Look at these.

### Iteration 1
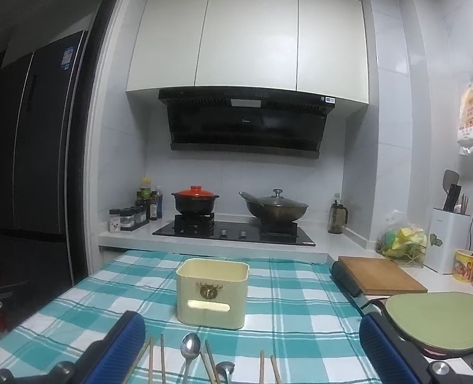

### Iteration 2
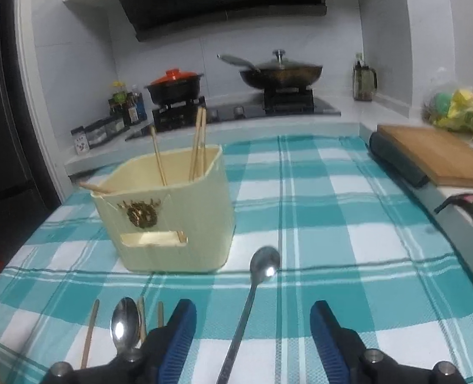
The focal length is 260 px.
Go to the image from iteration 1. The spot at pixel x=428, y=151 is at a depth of 900 millimeters.
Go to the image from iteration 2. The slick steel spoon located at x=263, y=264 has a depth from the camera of 307 millimeters.
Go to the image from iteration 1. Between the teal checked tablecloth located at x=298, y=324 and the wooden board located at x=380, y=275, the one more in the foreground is the teal checked tablecloth.
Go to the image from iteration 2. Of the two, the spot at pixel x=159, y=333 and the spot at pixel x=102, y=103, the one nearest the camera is the spot at pixel x=159, y=333.
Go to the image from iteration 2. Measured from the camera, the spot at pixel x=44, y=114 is 721 millimeters away.
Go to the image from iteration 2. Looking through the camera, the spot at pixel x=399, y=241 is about 302 millimeters away.
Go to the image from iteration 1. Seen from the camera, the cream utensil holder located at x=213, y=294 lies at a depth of 524 millimeters.
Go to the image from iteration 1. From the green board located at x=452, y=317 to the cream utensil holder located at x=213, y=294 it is 579 millimeters.
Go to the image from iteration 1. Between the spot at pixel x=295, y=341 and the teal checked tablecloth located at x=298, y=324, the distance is 71 millimeters.
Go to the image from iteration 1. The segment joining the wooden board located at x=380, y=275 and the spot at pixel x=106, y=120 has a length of 1282 millimeters.
